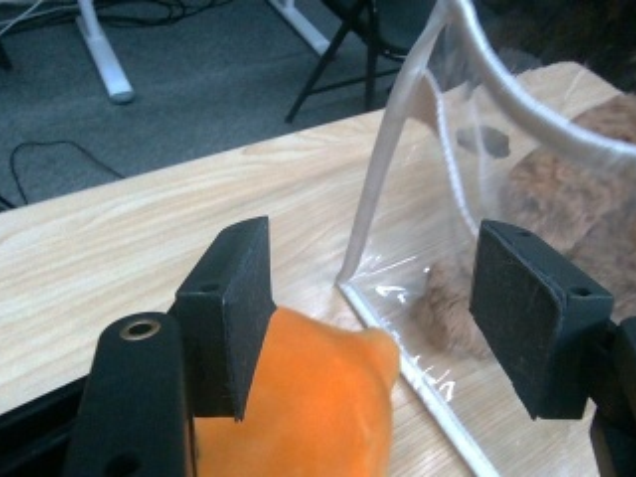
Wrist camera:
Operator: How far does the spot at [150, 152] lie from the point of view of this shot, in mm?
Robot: 1218 millimetres
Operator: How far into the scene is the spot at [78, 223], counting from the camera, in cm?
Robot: 32.0 centimetres
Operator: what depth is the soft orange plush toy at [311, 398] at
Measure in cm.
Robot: 16.2 centimetres
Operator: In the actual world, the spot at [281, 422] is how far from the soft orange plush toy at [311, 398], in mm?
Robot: 14 millimetres
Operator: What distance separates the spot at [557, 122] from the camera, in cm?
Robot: 11.6 centimetres
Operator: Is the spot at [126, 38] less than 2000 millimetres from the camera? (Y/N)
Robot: Y
